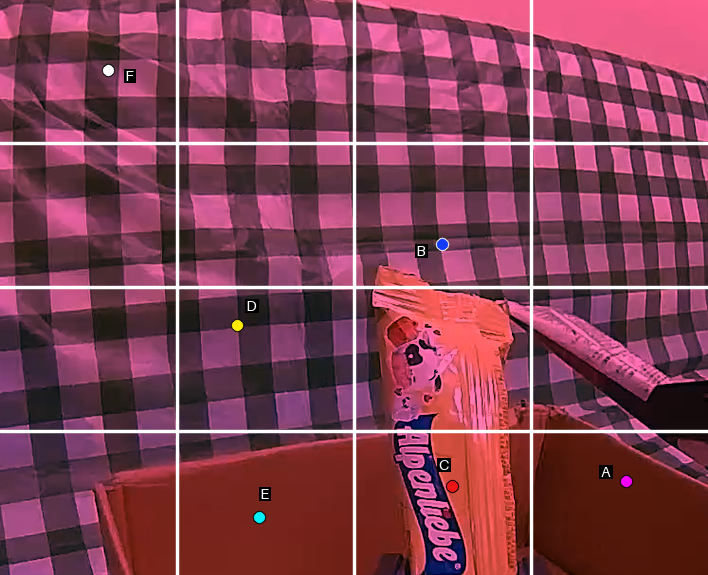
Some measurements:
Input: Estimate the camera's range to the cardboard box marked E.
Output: 14 inches
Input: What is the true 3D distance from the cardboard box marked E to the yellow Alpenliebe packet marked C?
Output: 10 inches
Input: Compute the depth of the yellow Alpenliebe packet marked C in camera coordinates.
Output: 5 inches
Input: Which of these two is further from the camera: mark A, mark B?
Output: mark B
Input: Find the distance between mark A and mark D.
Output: 13 inches
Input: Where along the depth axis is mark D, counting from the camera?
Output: 23 inches
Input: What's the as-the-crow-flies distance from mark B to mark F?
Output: 14 inches
